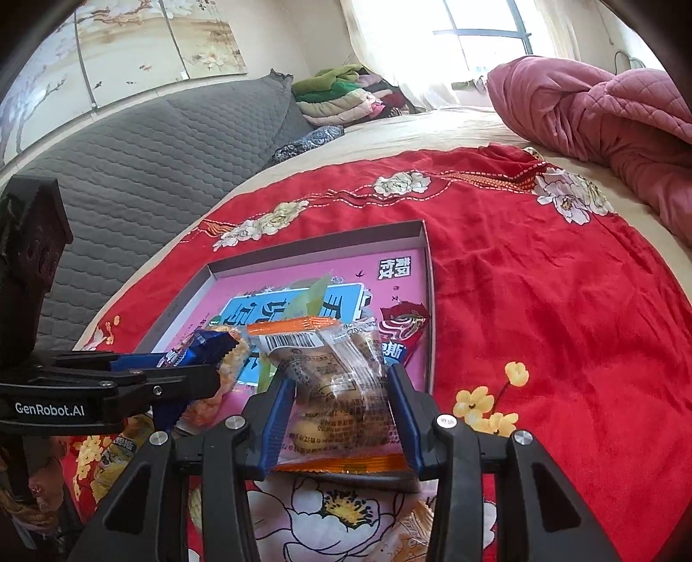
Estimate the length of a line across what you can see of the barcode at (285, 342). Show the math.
Actual size ≈ 2.7 cm
Opposite edges: (262, 344), (320, 340)
Size in pixels = sqrt((320 - 262)^2 + (344 - 340)^2) = 58 px
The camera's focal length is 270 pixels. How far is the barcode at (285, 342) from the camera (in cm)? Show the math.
Depth = focal length * actual size / size in pixels = 270 * 2.7 / 58 = 12.6 cm
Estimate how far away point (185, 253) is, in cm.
50.3
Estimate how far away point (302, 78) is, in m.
1.462
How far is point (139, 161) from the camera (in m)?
0.601
